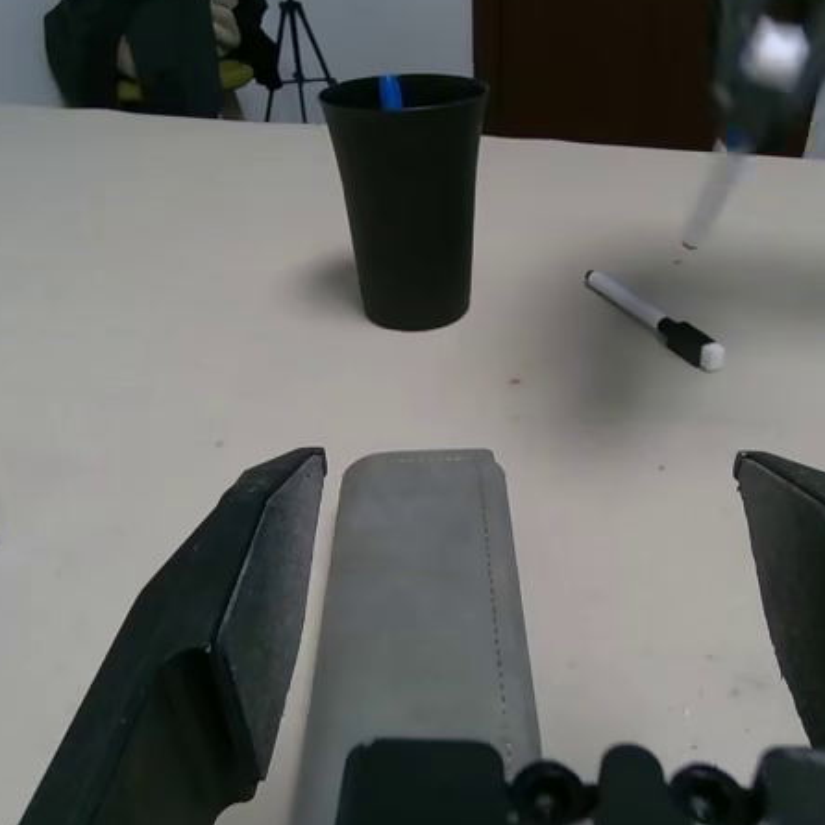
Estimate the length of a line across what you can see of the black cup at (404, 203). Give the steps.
True size ≈ 13.3 cm
Edge pixels: (404, 76), (404, 330)
Apparent size = 330 − 76 = 254 px
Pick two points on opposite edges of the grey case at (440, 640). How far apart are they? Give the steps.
True size ≈ 5.6 cm
Edge pixels: (320, 640), (526, 640)
Apparent size = 526 − 320 = 206 px
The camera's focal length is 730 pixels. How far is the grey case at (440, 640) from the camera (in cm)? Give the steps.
Depth = focal length × true size / apparent size = 730 × 5.6 / 206 = 19.8 cm
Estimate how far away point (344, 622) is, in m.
0.197
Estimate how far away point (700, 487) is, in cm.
27.7
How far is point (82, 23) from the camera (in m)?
1.484
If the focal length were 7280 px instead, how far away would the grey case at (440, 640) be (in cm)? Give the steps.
Depth = focal length × true size / apparent size = 7280 × 5.6 / 206 = 197.9 cm
